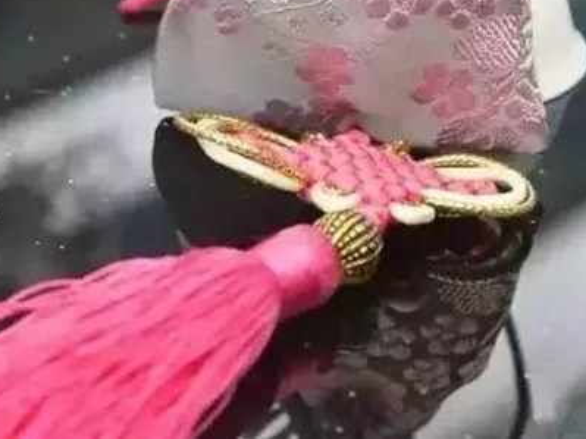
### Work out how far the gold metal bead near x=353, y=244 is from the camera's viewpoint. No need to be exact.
Approx. 50 cm.

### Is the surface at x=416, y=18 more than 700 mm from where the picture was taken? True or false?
False.

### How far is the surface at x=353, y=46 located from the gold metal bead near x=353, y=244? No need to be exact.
Approx. 4 cm.

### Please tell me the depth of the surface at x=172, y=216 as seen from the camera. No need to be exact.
Approx. 54 cm.

